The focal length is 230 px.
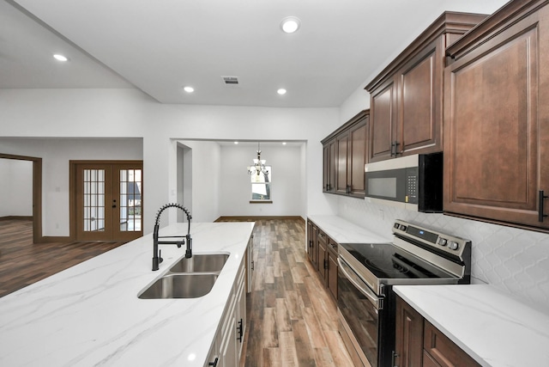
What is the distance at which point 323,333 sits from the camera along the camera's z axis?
2260mm

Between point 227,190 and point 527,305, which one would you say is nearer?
point 527,305

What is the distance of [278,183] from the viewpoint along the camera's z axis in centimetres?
893

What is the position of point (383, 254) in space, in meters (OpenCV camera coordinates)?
(0.94, 0.61, 1.93)

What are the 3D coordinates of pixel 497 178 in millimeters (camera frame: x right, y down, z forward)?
(972, -22, 980)

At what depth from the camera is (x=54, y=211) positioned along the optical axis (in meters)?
5.50

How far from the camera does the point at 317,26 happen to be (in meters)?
2.02

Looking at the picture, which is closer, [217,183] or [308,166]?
[308,166]

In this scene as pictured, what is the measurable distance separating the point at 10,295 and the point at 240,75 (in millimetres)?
2847

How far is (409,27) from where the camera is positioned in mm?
2047

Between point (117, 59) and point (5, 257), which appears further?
point (5, 257)

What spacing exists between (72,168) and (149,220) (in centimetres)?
323

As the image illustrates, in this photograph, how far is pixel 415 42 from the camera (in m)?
1.48

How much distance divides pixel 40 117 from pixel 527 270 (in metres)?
6.39

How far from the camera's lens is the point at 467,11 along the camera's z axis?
1569 millimetres

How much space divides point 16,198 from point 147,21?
11.0 meters

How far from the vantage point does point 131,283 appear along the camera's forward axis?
52.7 inches

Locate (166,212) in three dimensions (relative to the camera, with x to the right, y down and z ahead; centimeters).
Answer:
(-194, 53, 407)

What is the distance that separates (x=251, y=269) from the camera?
2889 mm

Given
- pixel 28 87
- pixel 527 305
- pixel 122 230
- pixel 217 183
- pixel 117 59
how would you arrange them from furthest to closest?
pixel 217 183 → pixel 122 230 → pixel 28 87 → pixel 117 59 → pixel 527 305

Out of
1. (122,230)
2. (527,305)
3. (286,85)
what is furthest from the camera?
(122,230)

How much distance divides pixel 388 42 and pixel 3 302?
342 centimetres

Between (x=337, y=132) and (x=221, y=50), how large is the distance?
6.17ft
